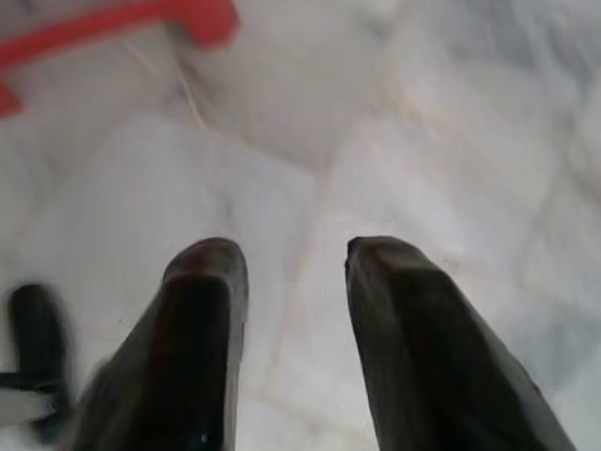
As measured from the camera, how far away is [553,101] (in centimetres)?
68.0

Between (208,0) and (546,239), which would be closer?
(208,0)

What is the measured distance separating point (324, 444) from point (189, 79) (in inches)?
19.27

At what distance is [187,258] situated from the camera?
3.47 inches

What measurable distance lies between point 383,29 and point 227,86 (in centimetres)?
21.7

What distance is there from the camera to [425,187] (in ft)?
2.171

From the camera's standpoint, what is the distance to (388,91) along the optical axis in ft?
2.162

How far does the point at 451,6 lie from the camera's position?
66.7 cm

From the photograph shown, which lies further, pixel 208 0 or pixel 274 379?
pixel 274 379

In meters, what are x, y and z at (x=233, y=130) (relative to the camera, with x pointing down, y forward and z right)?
(-0.121, 0.640, -0.086)

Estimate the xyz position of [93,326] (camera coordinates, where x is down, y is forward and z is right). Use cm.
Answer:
(12.6, 62.3, -25.8)

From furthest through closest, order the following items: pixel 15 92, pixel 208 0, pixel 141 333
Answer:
1. pixel 15 92
2. pixel 208 0
3. pixel 141 333

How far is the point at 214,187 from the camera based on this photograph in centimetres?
63.7

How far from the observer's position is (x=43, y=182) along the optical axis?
62.0cm

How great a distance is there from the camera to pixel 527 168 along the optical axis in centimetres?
67.4

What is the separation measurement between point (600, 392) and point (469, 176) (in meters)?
0.327

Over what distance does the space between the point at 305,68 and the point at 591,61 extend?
0.385 m

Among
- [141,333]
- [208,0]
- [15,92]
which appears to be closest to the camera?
[141,333]

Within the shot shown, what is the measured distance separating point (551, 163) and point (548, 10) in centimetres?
20.4

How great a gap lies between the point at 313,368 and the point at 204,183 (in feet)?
0.886

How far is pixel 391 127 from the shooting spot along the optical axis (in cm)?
65.9

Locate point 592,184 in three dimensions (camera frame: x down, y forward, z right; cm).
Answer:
(-5.4, 68.2, 38.6)
